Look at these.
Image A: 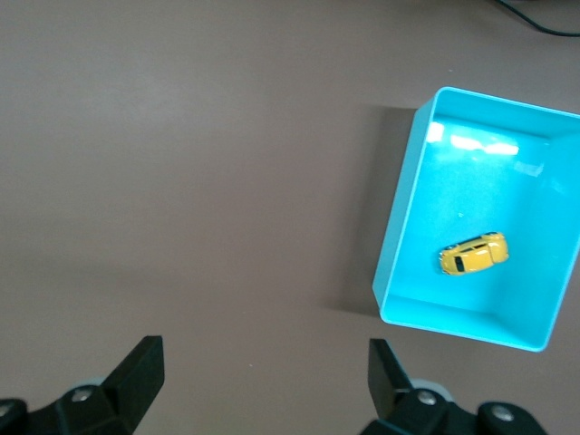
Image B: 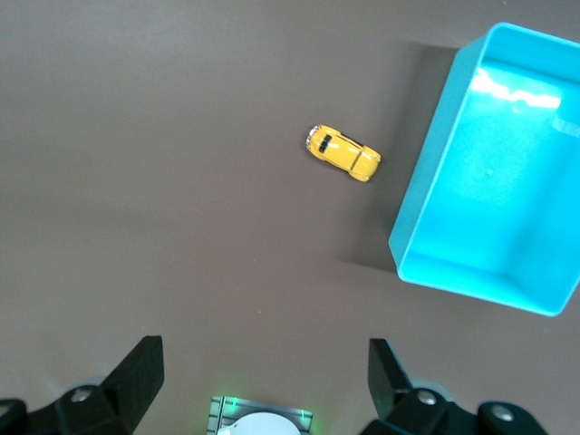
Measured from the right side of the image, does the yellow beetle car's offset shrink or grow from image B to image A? Shrink
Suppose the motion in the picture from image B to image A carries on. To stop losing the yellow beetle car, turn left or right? Right
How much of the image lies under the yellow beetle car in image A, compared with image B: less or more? Less
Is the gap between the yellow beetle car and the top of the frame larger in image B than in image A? No
